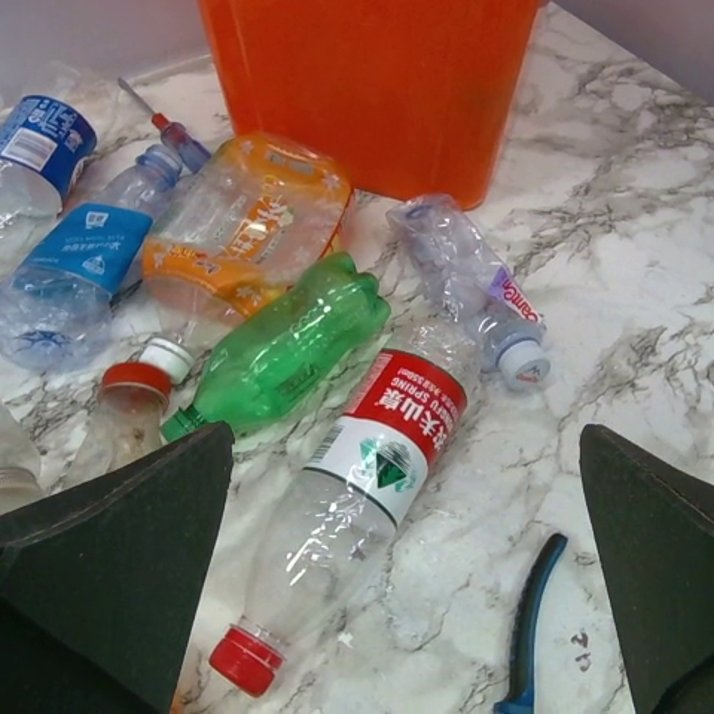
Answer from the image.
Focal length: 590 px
Does the distance from the fingertips to the green bottle at x=264, y=368, in a straight line, come to at most 10 inches?
[1] Yes [2] No
1
Picture-wise, does getting the blue-capped bottle at x=12, y=189 to the green bottle at x=264, y=368 require moving it down or up?
[1] down [2] up
1
To get the blue-capped bottle at x=12, y=189 over to the green bottle at x=264, y=368, would it have to go right or left in the image?
[1] right [2] left
1
i'm wondering: would 21 inches forward take the fingertips past the blue-capped bottle at x=12, y=189?
[1] No [2] Yes
2
